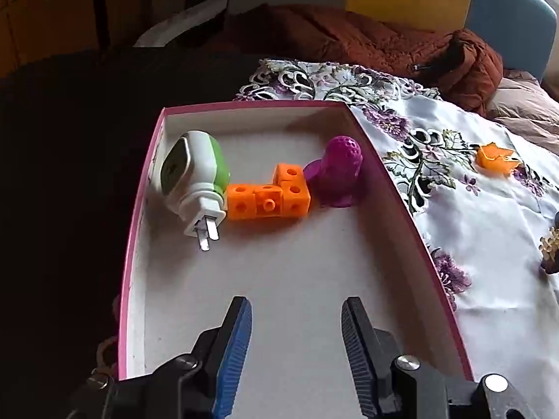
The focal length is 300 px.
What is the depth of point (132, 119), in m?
0.29
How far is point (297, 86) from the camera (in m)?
0.36
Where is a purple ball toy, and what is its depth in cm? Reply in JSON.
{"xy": [337, 171], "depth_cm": 23.2}
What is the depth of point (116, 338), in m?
0.16
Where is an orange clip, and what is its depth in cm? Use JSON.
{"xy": [497, 160], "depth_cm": 31.2}
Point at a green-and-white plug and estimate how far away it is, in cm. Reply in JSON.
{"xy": [194, 188], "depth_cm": 18.2}
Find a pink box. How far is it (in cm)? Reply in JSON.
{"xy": [421, 247], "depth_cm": 19.3}
